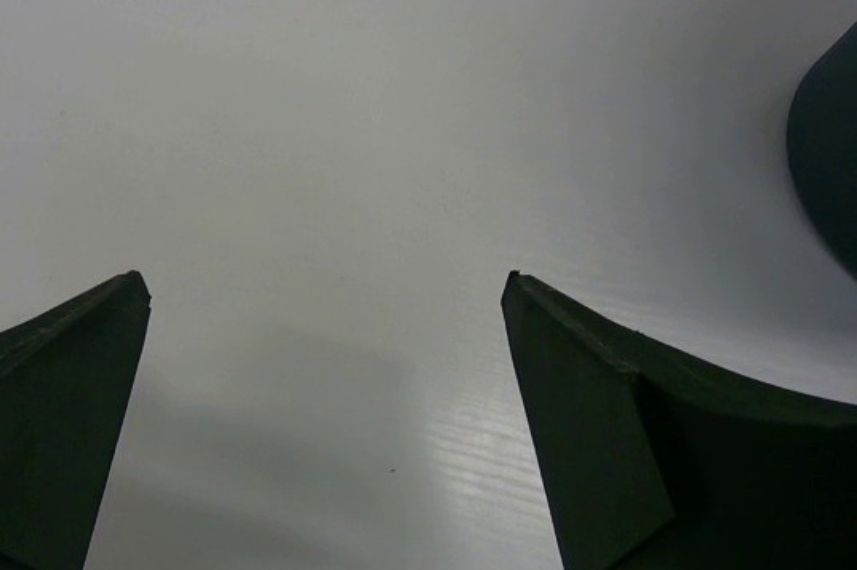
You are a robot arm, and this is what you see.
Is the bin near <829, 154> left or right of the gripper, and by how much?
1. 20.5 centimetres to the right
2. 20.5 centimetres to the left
1. 20.5 centimetres to the right
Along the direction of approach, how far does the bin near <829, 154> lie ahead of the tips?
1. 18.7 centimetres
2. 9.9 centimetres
2. 9.9 centimetres
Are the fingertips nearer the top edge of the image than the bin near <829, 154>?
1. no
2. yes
1. no
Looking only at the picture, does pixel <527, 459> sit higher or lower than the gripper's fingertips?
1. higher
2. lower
2. lower
